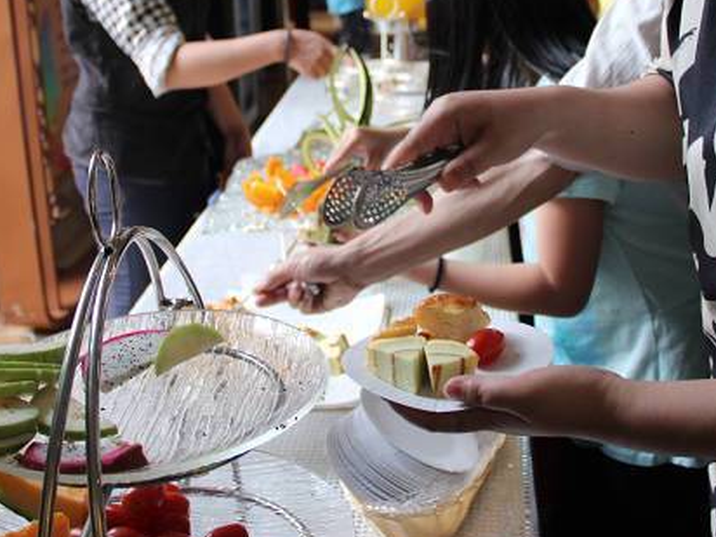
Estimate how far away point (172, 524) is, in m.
0.937
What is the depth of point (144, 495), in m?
0.956
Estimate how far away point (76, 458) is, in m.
0.773
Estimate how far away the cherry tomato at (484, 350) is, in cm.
111.1
